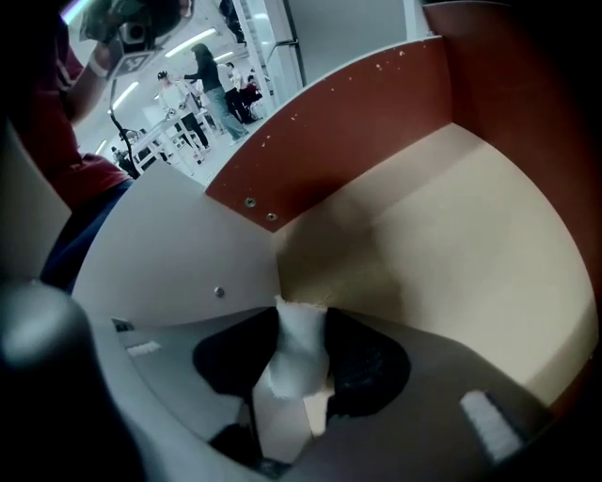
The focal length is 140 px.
pixel <222, 145> distance from viewpoint	67.9 inches
straight-line distance pixel <222, 145> to pixel <425, 317>	100.4 inches
pixel <425, 317> z-depth	3.2 inches
